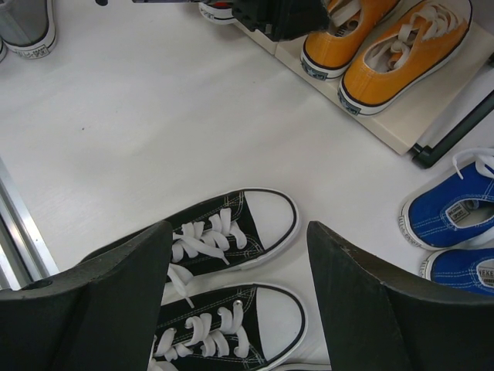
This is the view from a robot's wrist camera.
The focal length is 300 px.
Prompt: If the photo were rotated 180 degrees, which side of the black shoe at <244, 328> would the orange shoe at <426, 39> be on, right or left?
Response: Left.

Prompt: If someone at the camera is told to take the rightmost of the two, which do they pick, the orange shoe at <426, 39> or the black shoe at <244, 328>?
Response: The orange shoe.

